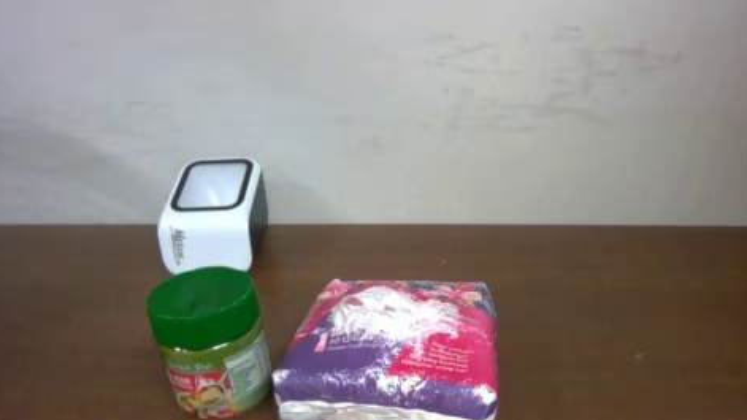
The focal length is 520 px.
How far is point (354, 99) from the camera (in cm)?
56.7
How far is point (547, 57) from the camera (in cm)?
53.3
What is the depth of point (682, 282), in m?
0.49
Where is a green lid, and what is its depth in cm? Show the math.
Position in the image: (203, 303)
Edges: (152, 321), (256, 295)
Size in the image = sqrt((256 - 152)**2 + (321 - 295)**2) = 107 px
True size ~ 6.2 cm
Depth = focal length * true size / size in the image = 520 * 6.2 / 107 = 30.1 cm
